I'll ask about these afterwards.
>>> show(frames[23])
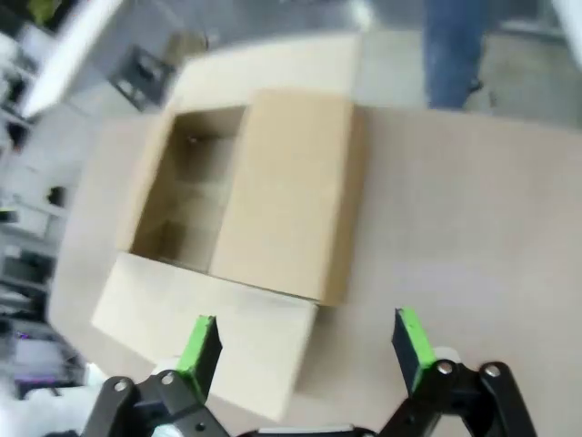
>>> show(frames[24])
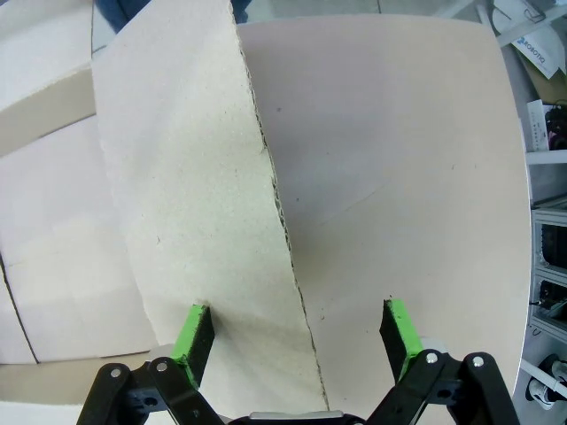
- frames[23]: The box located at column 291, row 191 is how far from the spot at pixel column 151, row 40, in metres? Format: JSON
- {"result_m": 3.04}
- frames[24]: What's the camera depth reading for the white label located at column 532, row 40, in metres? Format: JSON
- {"result_m": 0.99}
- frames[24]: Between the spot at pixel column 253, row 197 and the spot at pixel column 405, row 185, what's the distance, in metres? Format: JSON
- {"result_m": 0.23}
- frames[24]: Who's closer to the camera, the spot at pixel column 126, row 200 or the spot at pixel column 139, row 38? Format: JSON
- {"result": "spot at pixel column 139, row 38"}
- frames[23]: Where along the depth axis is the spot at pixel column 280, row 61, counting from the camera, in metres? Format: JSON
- {"result_m": 0.46}
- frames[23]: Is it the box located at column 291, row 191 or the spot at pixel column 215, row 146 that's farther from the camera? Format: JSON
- {"result": "spot at pixel column 215, row 146"}
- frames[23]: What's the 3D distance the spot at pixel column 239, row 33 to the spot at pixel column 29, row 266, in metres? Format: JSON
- {"result_m": 2.29}
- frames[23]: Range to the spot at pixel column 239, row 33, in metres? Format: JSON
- {"result_m": 1.92}
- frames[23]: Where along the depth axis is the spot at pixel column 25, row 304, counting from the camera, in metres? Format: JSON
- {"result_m": 1.79}
